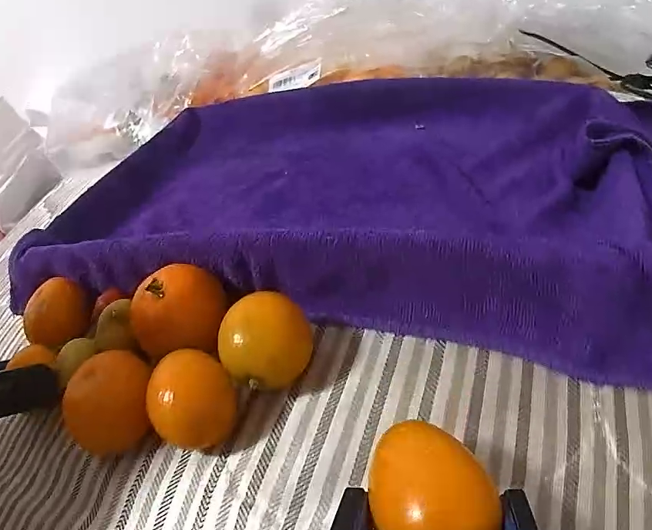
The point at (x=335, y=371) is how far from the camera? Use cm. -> about 17 centimeters
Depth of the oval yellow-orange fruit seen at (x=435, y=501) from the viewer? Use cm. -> about 9 centimeters
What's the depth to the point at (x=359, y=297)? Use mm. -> about 174 millimeters
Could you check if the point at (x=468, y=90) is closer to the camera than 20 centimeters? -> no
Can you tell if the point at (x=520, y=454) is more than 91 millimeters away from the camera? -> yes
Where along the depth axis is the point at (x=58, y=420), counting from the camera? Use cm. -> about 19 centimeters
